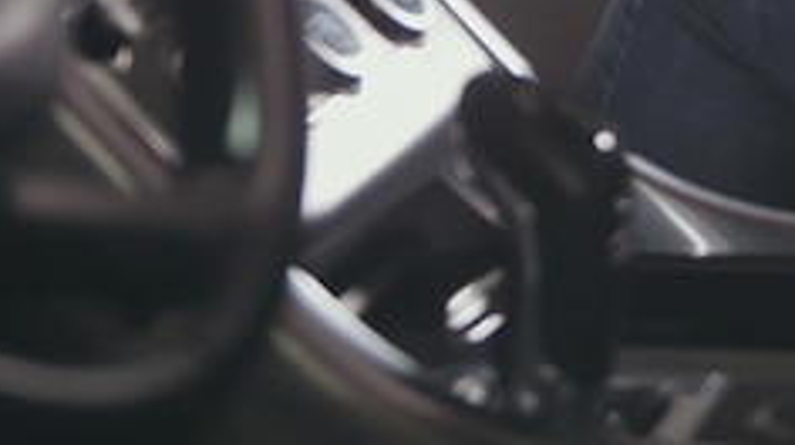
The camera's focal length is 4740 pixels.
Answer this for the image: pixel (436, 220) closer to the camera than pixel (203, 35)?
No.
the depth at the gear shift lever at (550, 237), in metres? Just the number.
1.9
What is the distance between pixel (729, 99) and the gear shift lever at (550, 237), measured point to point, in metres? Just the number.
0.6
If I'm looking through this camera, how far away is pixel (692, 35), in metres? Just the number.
2.6
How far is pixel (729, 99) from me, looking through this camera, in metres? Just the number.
2.6
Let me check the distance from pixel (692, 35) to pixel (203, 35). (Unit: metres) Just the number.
0.8
